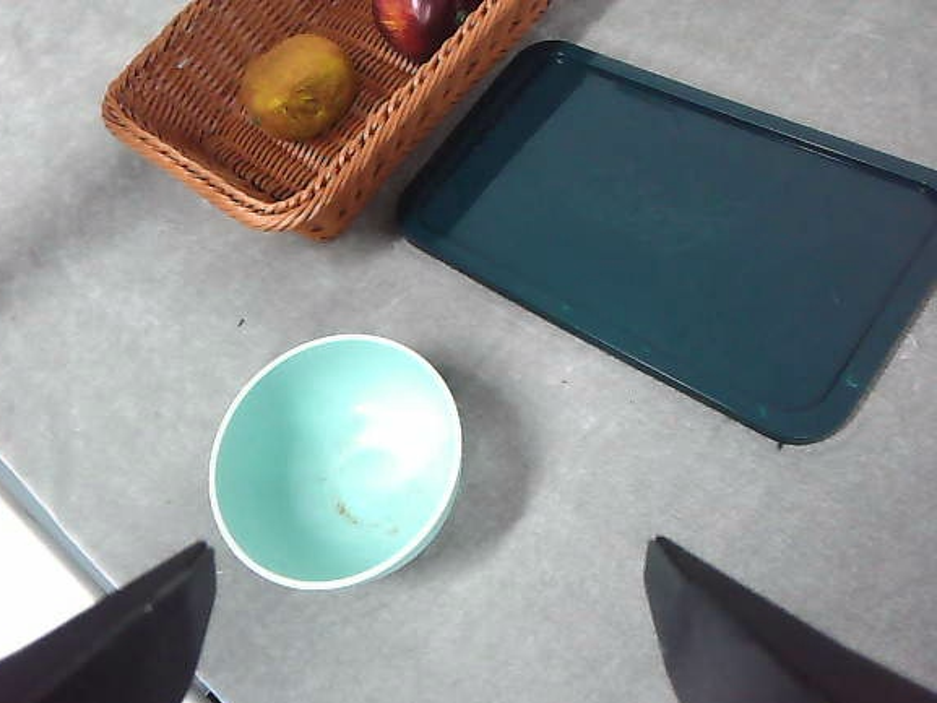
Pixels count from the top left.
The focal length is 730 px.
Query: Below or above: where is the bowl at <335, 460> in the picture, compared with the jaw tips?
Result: above
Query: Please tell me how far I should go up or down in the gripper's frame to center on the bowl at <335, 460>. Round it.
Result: down 4 inches
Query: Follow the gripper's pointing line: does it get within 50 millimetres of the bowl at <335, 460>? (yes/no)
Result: no
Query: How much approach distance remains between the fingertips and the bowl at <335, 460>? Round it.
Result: about 10 inches
